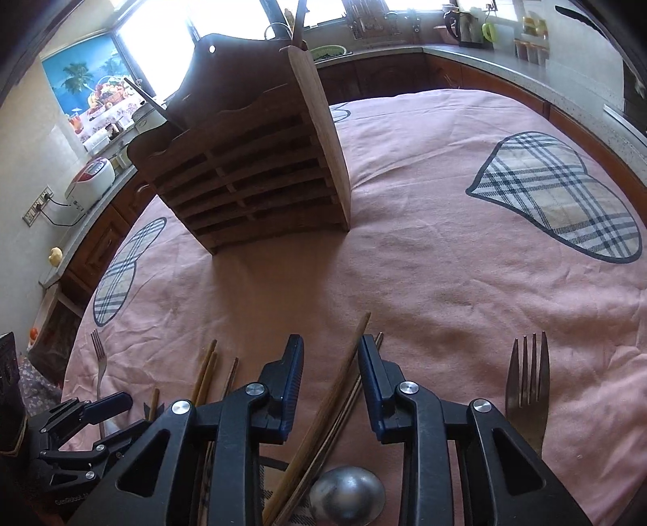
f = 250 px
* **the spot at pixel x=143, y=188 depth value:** 93.6 cm
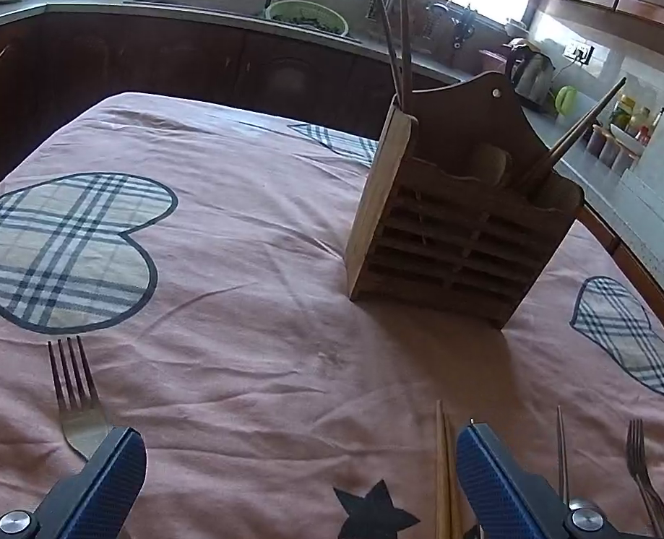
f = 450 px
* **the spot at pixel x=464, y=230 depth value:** 30.5 cm
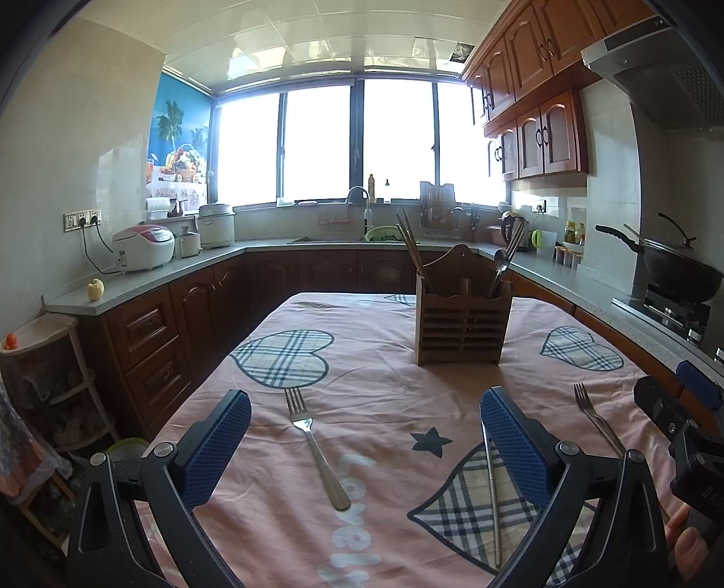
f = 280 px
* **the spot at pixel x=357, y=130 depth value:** 198.4 cm
